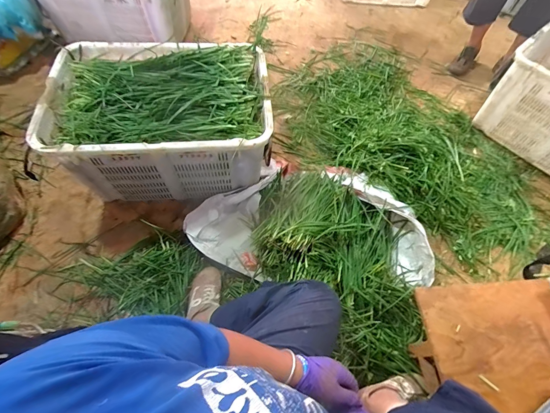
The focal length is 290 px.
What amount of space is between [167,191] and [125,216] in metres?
0.193

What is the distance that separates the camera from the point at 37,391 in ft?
0.575

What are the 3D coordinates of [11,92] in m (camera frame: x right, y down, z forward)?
(-1.172, -0.507, 1.286)

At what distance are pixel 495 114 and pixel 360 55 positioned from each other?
0.769 m

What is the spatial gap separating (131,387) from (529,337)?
0.868m

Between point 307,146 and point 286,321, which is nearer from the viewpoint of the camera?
point 286,321

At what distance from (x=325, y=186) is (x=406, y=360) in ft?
2.058

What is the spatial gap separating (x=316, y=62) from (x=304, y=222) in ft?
3.553

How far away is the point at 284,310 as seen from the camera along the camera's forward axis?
0.642 m

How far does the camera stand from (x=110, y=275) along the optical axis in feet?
3.169

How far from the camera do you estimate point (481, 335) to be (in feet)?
2.249

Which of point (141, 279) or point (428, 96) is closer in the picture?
point (141, 279)

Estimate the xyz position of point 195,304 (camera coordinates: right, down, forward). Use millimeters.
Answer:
(-239, 296, 877)

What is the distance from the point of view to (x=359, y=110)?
1361 mm

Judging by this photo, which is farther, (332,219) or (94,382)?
(332,219)

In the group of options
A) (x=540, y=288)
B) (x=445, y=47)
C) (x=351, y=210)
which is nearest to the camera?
(x=540, y=288)

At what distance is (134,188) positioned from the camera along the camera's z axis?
988 mm

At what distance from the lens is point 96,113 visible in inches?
33.46

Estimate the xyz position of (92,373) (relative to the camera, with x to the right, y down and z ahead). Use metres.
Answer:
(-0.125, 0.114, 0.199)

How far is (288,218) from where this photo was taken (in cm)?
95.6

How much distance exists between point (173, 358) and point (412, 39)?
7.084ft

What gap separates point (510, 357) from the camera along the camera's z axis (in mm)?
670

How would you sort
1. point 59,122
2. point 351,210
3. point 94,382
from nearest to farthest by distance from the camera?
point 94,382, point 59,122, point 351,210
